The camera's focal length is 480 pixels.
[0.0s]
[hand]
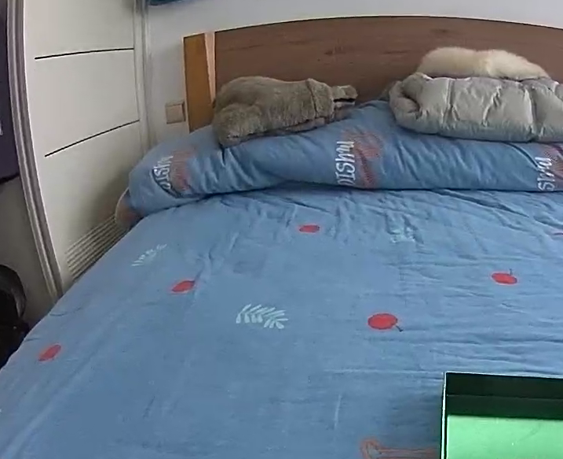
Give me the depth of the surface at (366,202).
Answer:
122.2 cm
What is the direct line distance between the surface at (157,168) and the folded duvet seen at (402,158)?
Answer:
69.3 cm
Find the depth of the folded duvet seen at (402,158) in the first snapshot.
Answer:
126.1 cm
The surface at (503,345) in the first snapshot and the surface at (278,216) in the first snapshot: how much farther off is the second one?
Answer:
60.4 cm
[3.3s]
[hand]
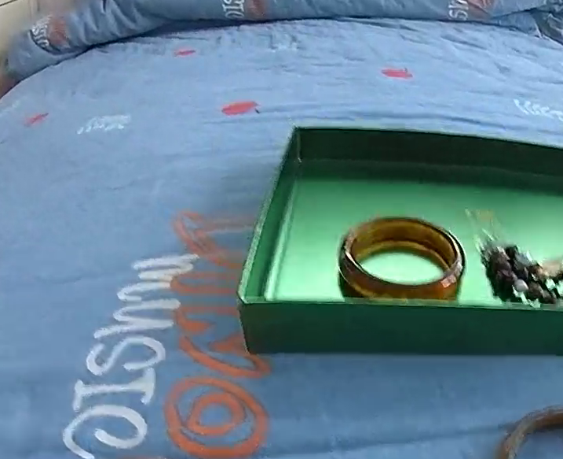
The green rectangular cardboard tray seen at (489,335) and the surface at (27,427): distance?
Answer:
25.2 cm
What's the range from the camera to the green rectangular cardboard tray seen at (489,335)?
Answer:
21.8 cm
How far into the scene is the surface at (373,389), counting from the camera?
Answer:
21.6 cm
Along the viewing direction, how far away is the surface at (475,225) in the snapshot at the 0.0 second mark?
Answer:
99.2 cm
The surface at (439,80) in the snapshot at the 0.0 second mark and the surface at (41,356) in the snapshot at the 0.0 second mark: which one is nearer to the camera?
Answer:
the surface at (41,356) in the snapshot at the 0.0 second mark
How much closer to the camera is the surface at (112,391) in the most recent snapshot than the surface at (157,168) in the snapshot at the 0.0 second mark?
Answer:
115.3 cm
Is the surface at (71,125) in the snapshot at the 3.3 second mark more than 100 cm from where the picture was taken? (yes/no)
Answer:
no
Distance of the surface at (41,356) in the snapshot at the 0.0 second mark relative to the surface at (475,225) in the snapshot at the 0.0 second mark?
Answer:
90.0 cm
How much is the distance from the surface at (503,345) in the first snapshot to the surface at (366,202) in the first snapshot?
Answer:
69.2 cm
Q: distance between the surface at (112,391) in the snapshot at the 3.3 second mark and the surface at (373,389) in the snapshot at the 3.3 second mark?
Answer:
13.8 cm
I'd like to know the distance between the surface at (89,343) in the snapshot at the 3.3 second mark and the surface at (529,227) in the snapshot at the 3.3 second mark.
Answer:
30.7 cm
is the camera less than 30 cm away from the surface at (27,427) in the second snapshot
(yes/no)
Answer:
yes
